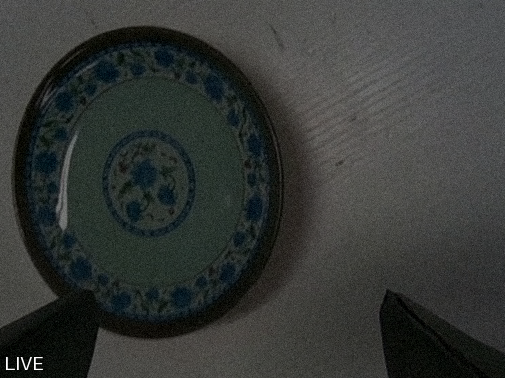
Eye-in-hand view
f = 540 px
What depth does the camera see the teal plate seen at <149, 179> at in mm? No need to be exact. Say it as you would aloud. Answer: two hundred seventy-five millimetres
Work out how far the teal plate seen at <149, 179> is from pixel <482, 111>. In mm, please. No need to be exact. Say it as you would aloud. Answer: one hundred sixty-two millimetres
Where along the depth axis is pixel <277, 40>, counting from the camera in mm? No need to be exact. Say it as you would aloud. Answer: two hundred seventy millimetres
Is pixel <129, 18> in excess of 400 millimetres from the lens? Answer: no
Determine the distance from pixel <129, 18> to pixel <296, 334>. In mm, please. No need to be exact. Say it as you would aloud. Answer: one hundred eighty-eight millimetres
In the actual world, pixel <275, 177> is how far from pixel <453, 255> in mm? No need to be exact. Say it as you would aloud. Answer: ninety-three millimetres
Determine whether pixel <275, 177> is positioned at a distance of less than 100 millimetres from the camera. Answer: no
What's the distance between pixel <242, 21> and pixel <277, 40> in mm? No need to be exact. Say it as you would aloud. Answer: twenty-one millimetres
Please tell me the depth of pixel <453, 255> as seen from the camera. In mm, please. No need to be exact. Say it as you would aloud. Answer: two hundred forty-nine millimetres
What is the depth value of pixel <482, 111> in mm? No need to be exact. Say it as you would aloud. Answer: two hundred forty-four millimetres
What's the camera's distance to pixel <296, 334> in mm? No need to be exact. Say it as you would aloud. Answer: two hundred seventy-two millimetres
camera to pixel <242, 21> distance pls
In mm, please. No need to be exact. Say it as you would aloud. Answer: two hundred seventy-five millimetres
